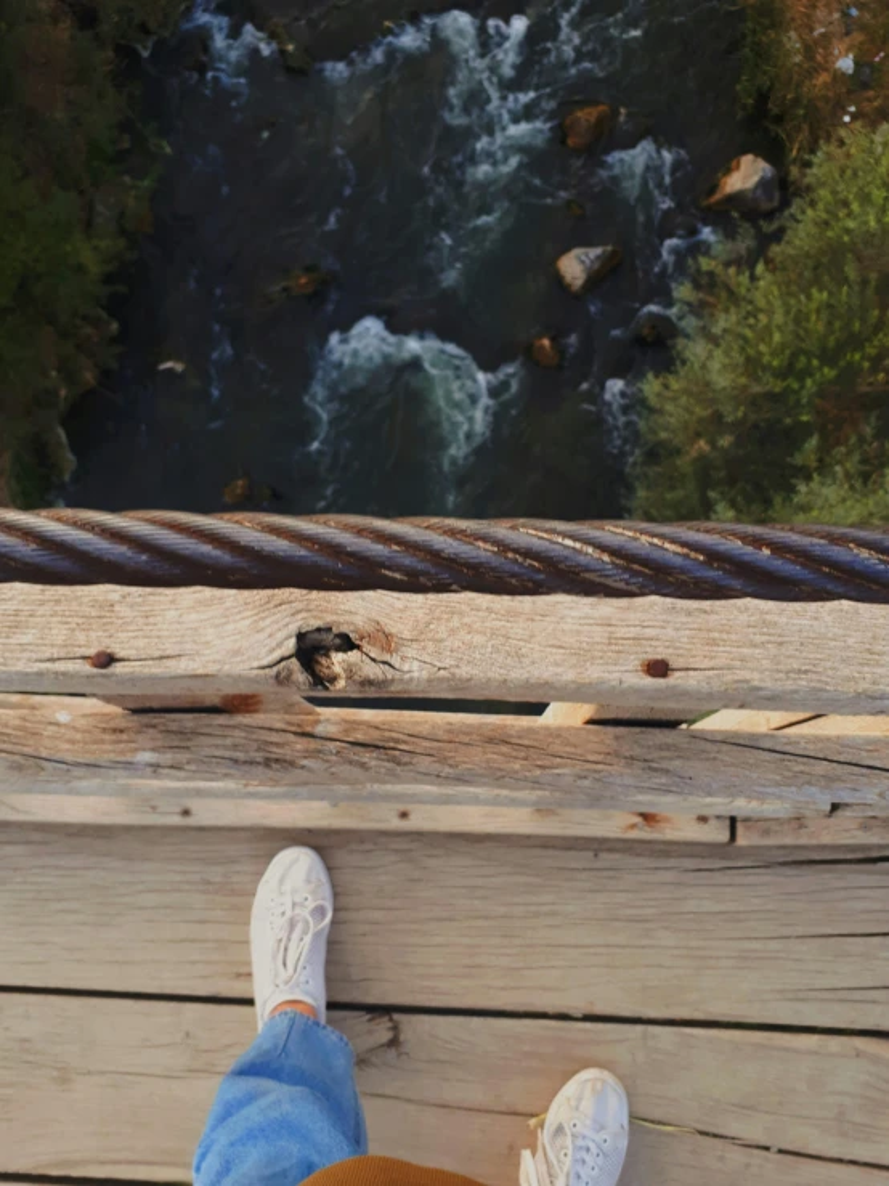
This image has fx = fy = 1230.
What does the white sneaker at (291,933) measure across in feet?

Approx. 0.3 feet

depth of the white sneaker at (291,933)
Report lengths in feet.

Approx. 5.2 feet

